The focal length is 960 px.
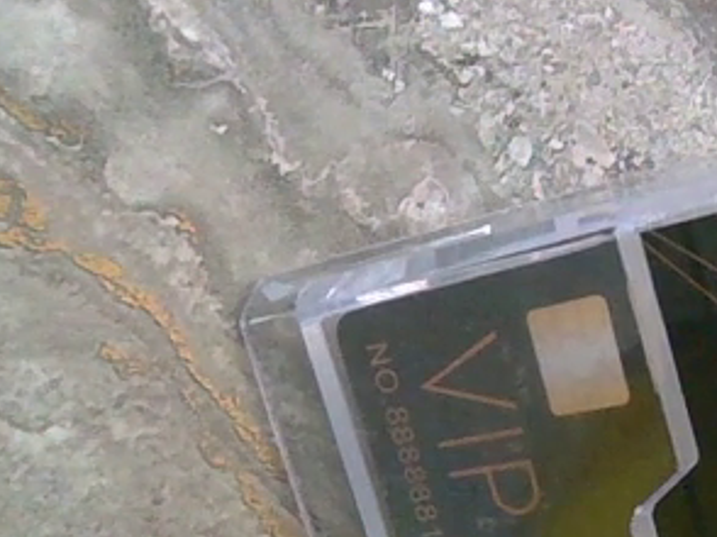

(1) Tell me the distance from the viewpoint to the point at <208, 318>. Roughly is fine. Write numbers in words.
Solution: Eleven centimetres
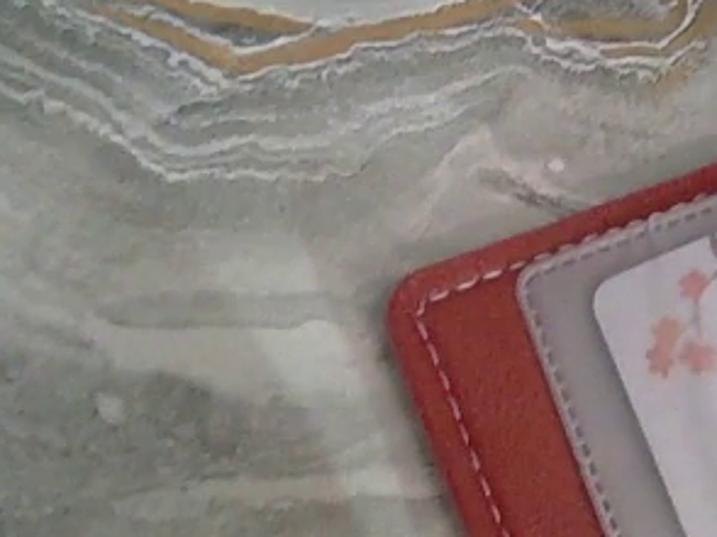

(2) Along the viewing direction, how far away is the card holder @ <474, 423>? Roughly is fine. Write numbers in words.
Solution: Ten centimetres
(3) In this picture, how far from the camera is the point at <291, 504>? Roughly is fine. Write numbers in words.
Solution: Ten centimetres
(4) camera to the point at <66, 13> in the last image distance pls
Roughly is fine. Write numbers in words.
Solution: Ten centimetres
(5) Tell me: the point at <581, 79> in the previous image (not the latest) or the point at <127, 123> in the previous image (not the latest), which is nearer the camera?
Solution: The point at <127, 123> in the previous image (not the latest)
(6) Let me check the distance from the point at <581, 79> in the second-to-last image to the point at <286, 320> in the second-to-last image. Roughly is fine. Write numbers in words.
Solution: Six centimetres
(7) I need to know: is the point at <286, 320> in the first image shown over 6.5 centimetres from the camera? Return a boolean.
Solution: True
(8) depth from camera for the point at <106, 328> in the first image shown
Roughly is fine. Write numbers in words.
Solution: Eleven centimetres
